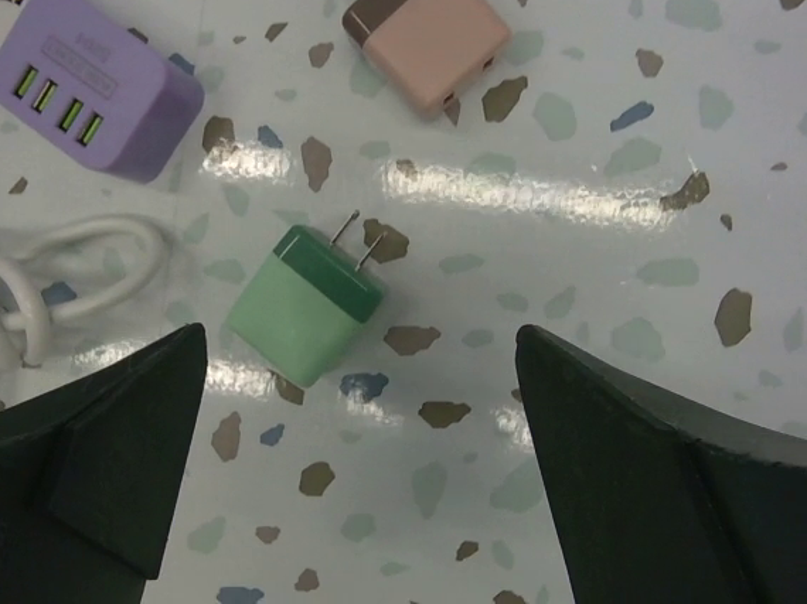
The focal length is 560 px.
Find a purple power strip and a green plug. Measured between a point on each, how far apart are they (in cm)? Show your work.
Purple power strip: pixel (43, 53), depth: about 19.8 cm
Green plug: pixel (309, 300), depth: about 19.7 cm
Difference in the image plane: about 13.1 cm
Depth difference = 19.8 - 19.7 = 0.1 cm
Distance = sqrt(difference in the image plane^2 + depth difference^2) = sqrt(13.1^2 + 0.1^2) = 13.1 cm
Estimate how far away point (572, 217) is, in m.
0.204
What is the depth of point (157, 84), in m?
0.192
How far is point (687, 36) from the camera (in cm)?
19.6
